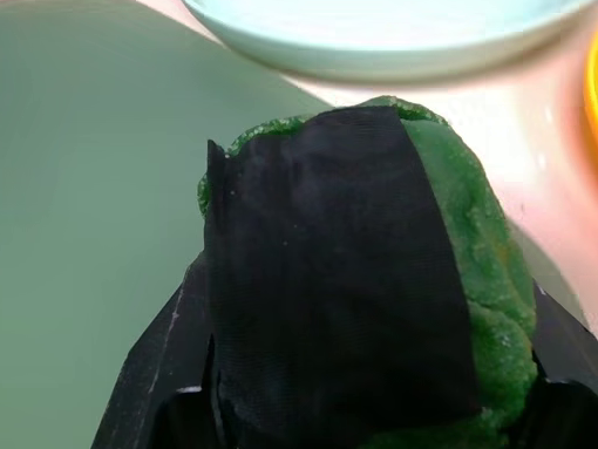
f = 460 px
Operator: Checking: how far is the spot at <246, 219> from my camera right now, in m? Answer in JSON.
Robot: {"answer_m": 0.061}
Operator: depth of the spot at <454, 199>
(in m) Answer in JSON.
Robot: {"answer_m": 0.063}
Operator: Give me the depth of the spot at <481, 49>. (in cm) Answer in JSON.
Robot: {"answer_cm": 16.5}
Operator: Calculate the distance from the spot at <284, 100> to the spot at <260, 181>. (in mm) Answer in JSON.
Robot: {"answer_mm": 117}
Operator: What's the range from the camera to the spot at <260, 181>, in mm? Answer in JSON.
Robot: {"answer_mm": 64}
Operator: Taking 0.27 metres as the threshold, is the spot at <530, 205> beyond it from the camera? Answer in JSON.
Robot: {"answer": false}
